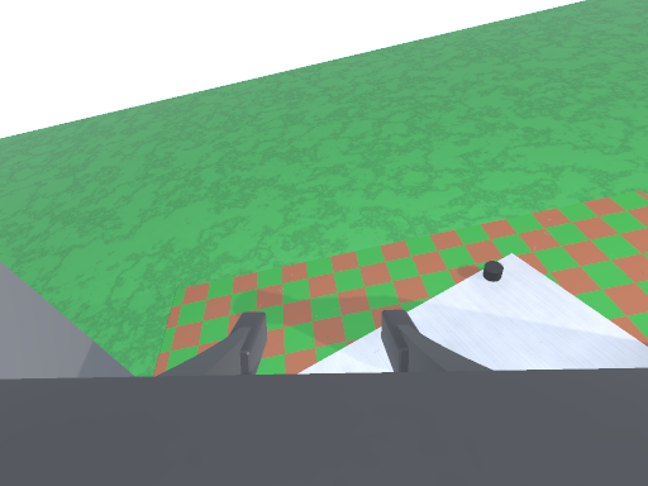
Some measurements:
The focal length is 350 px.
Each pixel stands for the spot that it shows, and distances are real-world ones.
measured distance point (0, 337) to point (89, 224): 226.4 centimeters
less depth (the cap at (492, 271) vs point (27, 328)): the cap at (492, 271)
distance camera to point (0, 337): 39.6 centimeters
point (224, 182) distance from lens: 238.2 centimeters
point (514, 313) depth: 34.7 centimeters
